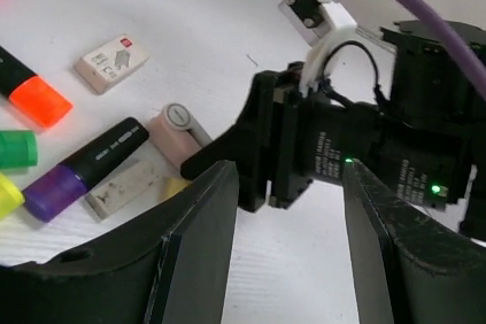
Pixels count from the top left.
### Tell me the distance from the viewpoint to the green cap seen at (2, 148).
27.6 centimetres

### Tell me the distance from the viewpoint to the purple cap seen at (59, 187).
28.8 centimetres

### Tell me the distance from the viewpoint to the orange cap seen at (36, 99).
30.9 centimetres

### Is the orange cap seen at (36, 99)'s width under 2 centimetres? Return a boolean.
false

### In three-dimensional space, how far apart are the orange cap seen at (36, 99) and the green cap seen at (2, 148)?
4.6 centimetres

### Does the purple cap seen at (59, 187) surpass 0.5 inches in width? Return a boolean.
true

